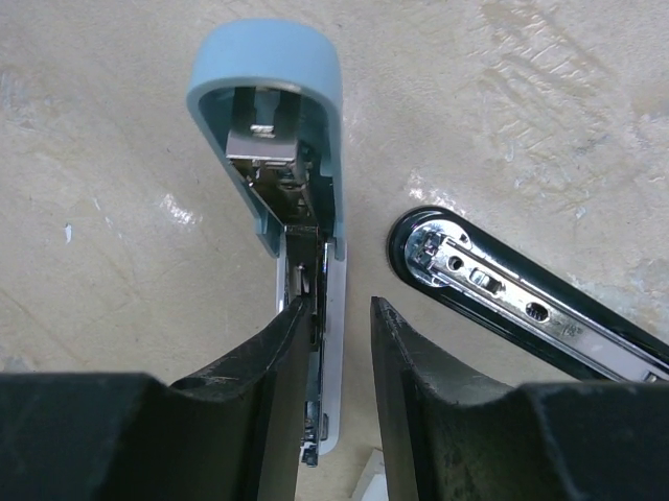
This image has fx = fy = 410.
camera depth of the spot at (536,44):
7 inches.
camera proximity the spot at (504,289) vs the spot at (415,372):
The spot at (415,372).
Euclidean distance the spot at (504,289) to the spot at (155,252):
6 inches.
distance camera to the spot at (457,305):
7 inches.
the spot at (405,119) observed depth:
7 inches.
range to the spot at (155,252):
7 inches.
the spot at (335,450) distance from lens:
8 inches.
